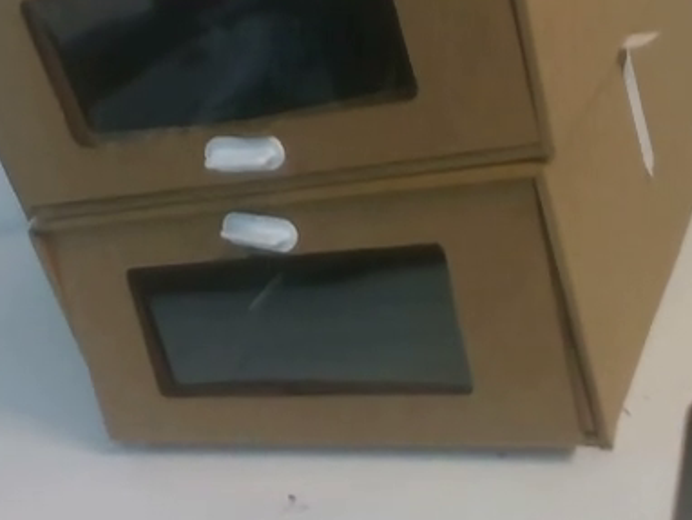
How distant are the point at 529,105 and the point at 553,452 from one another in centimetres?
17.4

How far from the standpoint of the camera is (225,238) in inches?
21.01

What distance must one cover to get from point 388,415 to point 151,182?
165mm

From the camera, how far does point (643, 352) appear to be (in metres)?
0.584

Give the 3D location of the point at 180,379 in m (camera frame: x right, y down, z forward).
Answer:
(-0.091, 0.066, 0.596)

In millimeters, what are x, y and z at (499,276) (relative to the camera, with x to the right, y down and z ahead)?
(68, 7, 485)

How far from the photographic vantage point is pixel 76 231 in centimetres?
56.8

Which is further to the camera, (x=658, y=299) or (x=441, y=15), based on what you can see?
(x=658, y=299)

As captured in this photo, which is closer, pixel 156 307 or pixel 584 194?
pixel 584 194

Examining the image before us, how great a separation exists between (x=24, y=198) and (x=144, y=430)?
14.6 cm

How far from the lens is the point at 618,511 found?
0.471m

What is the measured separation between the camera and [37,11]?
50.5 cm

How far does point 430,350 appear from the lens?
0.520m

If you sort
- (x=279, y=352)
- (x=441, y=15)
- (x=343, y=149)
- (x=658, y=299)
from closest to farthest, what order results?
(x=441, y=15) → (x=343, y=149) → (x=279, y=352) → (x=658, y=299)

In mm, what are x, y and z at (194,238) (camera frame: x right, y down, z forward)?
(-75, -11, 544)

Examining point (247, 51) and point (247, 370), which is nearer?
point (247, 51)

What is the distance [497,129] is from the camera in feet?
1.496

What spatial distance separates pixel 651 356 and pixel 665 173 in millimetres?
130

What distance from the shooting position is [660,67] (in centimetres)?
65.2

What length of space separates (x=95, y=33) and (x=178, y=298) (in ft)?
0.473

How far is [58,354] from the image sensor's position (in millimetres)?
802

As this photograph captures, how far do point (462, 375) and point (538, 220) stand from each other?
0.301ft

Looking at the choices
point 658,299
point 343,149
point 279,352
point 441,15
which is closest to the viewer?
point 441,15
